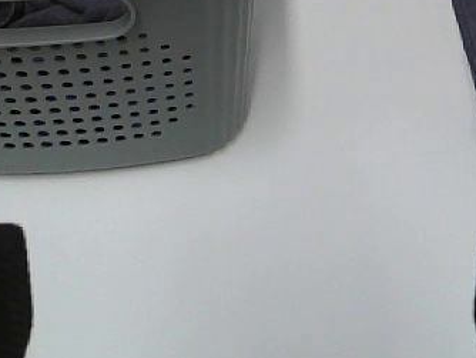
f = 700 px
- Find the left/right offset of the basket near (143, 87) relative to the tips of the gripper.
- Left: 5.4 cm
- How far does the camera sit from the basket near (143, 87)?
- 37.2 cm
